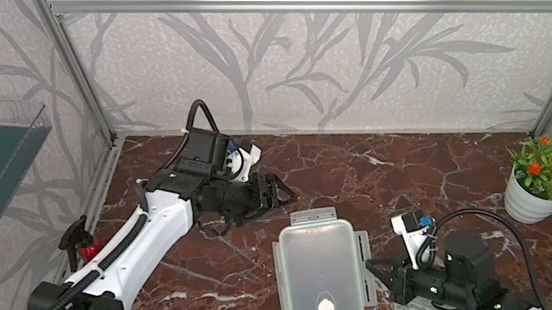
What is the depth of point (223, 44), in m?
1.062
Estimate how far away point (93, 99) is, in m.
1.145
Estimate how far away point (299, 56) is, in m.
1.089
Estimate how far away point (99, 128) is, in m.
1.223
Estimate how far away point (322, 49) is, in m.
1.078
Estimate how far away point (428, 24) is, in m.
1.030
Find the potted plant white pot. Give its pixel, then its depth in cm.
(521, 205), 99.0 cm
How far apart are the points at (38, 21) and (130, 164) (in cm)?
38.4
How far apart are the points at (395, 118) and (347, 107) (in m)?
0.141
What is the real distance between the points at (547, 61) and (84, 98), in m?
1.147
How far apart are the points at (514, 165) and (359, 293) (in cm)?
47.1
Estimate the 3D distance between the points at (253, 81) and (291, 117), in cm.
15.2
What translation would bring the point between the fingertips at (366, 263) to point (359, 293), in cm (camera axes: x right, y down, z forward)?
-1.3, 5.6, 0.6
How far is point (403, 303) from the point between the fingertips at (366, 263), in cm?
11.3
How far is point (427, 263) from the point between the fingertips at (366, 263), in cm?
12.2
